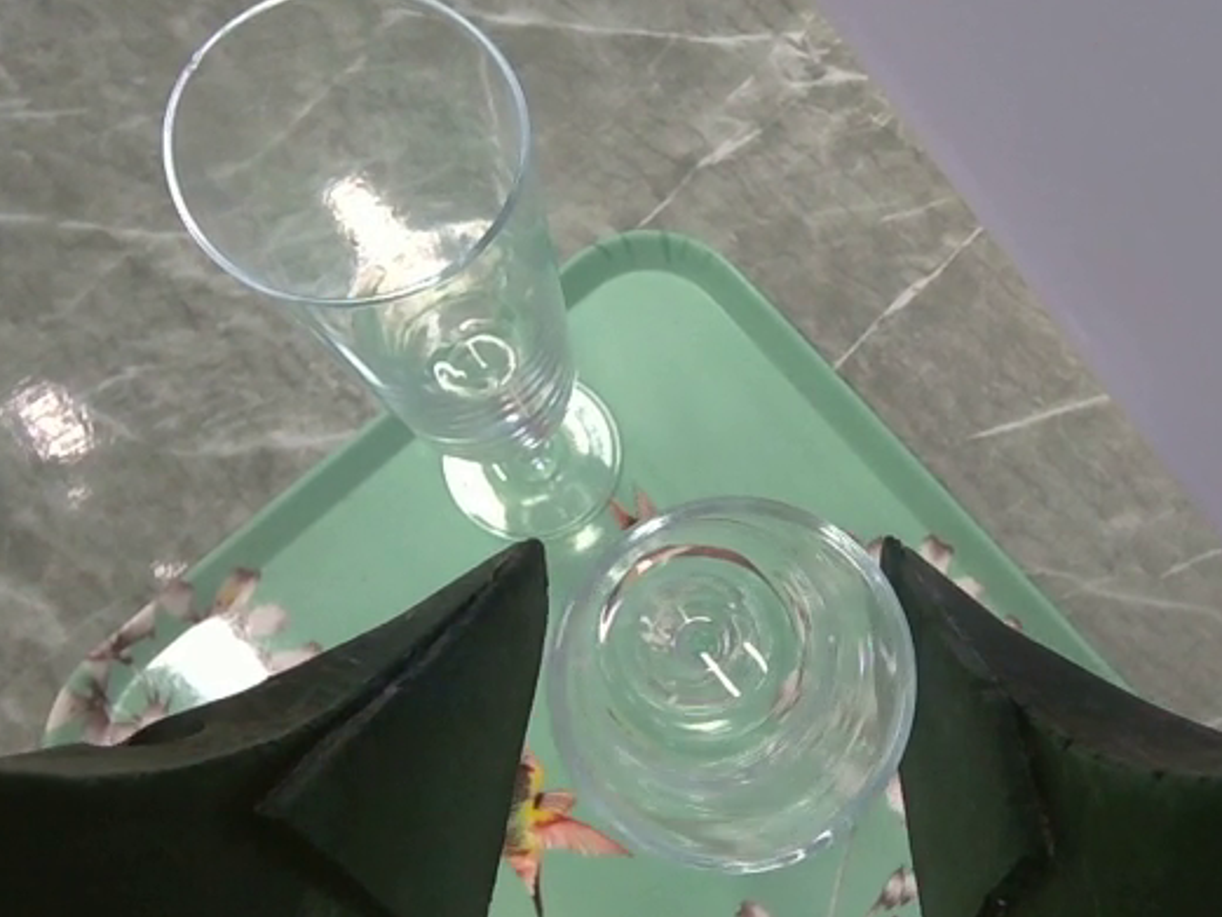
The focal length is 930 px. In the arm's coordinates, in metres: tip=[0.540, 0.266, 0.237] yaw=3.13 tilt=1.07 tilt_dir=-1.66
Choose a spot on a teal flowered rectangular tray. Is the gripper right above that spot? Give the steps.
Teal flowered rectangular tray: at (718, 395)
Where the gripper would land: (706, 564)
Error right in the picture ≈ 0.024 m
Error up in the picture ≈ 0.083 m
Picture right, in the arm's axes = (cos(yaw), sin(yaw)) = (cos(3.13), sin(3.13)) = (-1.000, 0.012)
Picture up, in the arm's axes = (-sin(yaw), cos(yaw)) = (-0.012, -1.000)
Move = error right * picture right + error up * picture up = 0.024 * (-1.000, 0.012) + 0.083 * (-0.012, -1.000) = (-0.025, -0.083) m
New position = tip + move = (0.540, 0.266) + (-0.025, -0.083) = (0.515, 0.183) m
Distance to move = sqrt((-0.025)^2 + (-0.083)^2) = 0.087 m
Lined up (within 0.02 m)? 0.087 >= 0.02, so no
